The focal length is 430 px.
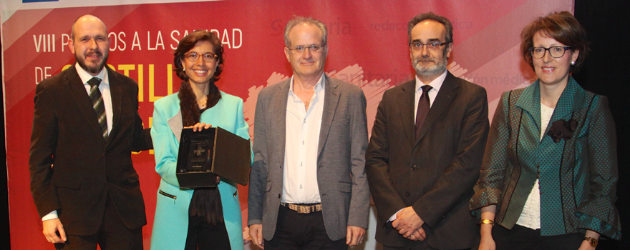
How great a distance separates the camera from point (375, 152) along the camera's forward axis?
2512mm

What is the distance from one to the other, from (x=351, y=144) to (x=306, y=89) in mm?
451

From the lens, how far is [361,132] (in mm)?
2557

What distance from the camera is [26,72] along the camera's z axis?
14.8 ft

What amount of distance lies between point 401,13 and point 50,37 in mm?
3584

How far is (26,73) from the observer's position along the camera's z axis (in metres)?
4.52

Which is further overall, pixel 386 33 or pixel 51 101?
pixel 386 33

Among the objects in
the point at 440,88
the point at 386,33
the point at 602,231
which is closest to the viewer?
the point at 602,231

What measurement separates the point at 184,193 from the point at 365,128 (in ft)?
3.72

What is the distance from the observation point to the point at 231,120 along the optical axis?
2600 millimetres

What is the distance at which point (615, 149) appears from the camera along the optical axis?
2.08 metres

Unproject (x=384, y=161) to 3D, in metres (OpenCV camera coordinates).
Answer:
(0.41, 0.21, 2.52)

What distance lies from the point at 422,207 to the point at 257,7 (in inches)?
105

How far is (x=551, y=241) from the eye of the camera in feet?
6.89

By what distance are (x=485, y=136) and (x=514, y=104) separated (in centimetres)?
23

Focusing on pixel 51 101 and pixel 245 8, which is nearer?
pixel 51 101

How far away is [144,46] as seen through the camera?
170 inches

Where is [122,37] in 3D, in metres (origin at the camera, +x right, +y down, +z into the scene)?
(-1.96, -0.89, 4.37)

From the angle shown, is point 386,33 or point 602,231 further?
point 386,33

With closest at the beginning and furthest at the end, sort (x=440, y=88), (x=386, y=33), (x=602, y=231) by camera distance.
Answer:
(x=602, y=231) → (x=440, y=88) → (x=386, y=33)

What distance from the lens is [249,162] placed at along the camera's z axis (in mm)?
2457

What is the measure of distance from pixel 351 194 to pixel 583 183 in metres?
1.20

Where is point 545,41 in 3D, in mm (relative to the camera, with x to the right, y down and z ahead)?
(1174, -429, 2186)
